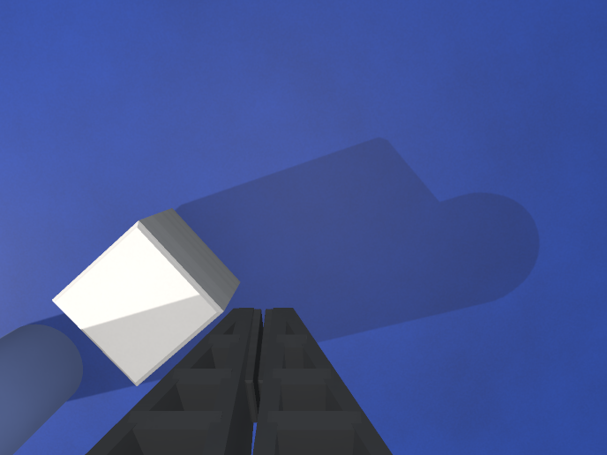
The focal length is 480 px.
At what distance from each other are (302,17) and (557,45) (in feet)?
0.27

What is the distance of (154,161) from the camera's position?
158mm

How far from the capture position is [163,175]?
0.519 ft

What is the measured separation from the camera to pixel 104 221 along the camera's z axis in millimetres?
161

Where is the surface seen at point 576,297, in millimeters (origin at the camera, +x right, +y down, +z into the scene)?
(93, 24, 162)

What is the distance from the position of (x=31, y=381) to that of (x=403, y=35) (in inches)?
6.05

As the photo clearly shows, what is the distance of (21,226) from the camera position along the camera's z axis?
0.16 meters

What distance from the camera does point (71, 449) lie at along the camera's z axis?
173 millimetres

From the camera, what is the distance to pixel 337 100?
0.15 meters

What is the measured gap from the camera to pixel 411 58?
151 millimetres

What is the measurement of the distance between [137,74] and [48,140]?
3.7cm

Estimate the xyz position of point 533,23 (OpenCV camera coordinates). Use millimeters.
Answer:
(72, -64, 149)

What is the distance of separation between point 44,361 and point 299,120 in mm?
111

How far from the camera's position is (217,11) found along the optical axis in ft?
0.49

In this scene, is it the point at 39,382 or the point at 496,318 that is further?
the point at 496,318

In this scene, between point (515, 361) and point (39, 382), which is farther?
point (515, 361)
